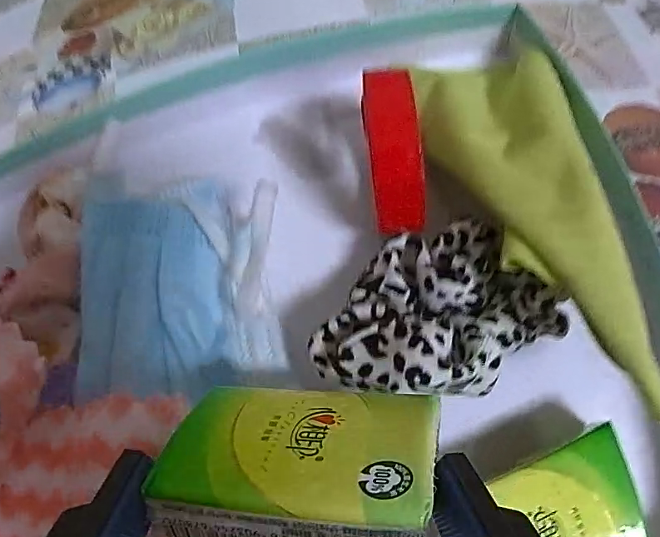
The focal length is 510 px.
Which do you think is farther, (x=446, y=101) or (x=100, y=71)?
(x=100, y=71)

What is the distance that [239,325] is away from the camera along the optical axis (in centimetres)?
16.0

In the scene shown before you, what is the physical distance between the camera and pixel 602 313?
0.12m

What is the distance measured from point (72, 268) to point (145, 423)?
0.07 meters

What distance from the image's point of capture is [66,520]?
0.254 feet

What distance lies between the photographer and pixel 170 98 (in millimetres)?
203

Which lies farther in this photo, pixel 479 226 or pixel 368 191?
pixel 368 191

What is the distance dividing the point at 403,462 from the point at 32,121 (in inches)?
10.11

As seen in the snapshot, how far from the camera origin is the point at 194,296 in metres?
0.16

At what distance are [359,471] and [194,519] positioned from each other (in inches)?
1.43

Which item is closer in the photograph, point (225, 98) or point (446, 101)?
point (446, 101)

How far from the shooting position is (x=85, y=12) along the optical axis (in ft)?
0.87

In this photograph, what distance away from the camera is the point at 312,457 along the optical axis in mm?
101

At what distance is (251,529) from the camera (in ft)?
0.30

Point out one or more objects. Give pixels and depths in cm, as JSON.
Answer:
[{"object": "green tissue pack", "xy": [296, 469], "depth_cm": 9.8}]

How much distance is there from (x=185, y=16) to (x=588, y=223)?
0.23 m

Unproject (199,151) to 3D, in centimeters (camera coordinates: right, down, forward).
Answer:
(-5.5, -5.1, 21.2)

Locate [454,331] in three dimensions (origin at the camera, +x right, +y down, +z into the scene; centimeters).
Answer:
(3.5, 1.7, 14.1)
